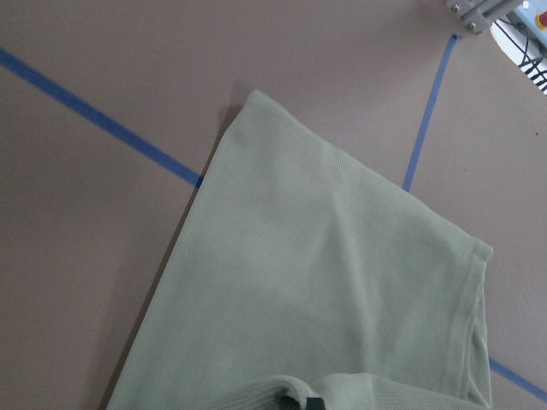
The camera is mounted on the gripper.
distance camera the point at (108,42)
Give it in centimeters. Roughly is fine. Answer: It's 30 centimeters away.
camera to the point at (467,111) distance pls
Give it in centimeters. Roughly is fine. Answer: Looks like 48 centimeters.
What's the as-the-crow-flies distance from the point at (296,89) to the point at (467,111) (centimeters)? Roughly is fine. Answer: Close to 24 centimeters.
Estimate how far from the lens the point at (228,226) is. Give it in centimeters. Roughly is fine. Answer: It's about 31 centimeters away.
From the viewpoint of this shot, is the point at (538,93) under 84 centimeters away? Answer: yes
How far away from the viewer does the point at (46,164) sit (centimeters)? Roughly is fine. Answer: Roughly 26 centimeters.
